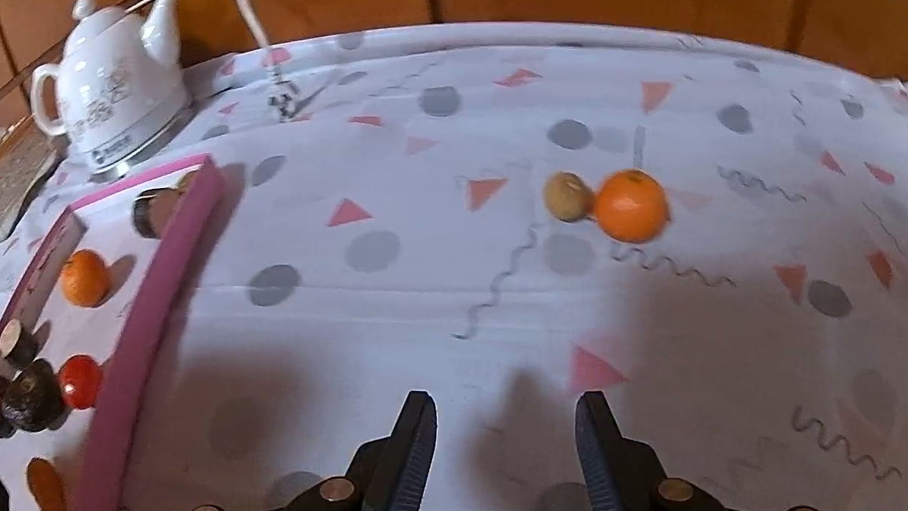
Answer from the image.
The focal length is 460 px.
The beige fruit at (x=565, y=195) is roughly 3 centimeters across.
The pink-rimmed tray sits 18 centimeters from the camera.
